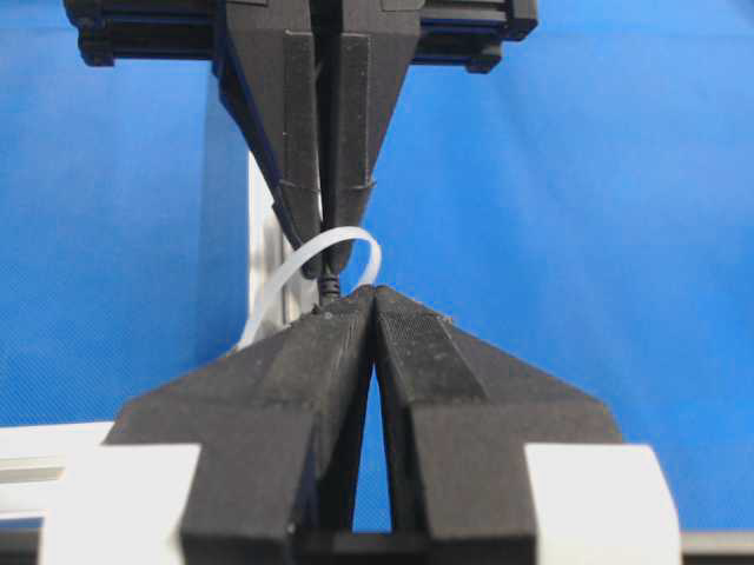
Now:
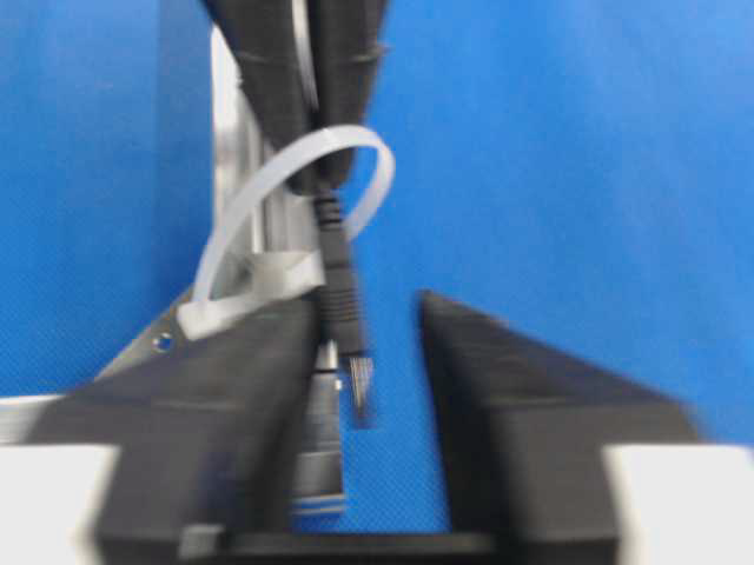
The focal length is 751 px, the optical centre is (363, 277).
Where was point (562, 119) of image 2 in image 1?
[506, 245]
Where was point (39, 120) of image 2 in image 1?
[110, 240]
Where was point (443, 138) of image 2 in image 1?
[417, 257]
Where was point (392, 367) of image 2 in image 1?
[380, 420]
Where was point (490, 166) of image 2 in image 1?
[453, 277]
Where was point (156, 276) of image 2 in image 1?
[198, 352]
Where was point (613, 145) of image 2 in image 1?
[545, 263]
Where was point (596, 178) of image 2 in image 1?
[533, 286]
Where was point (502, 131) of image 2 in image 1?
[461, 252]
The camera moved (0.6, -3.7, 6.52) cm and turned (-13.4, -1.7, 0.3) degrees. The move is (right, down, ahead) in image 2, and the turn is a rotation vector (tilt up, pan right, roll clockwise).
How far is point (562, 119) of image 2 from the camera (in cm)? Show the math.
In image 1: (506, 245)
Lens distortion: small
Corrected for the turn = (506, 245) rotated by (13.4, 1.7, -0.3) degrees = (535, 62)
Parallax in y = 62 - 119 = -57 px
Pixels from centre = 62 - 277 = -215 px
Depth = (focal length × move down - pixels from centre × move ahead) / parallax = (751 × (-3.7) - (-215) × 6.52) / (-57) = (-2778.7 - (-1401.8)) / (-57) = -1376.9 / (-57) = 24.2 cm
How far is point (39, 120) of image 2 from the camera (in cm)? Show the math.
In image 1: (110, 240)
Lens distortion: small
Corrected for the turn = (110, 240) rotated by (13.4, 1.7, -0.3) degrees = (125, 61)
Parallax in x = 125 - 39 = 86 px
Pixels from centre = 125 - 363 = -238 px
Depth = (focal length × move right - pixels from centre × move ahead) / parallax = (751 × 0.6 - (-238) × 6.52) / 86 = (450.6 - (-1551.76)) / 86 = 2002.36 / 86 = 23.3 cm
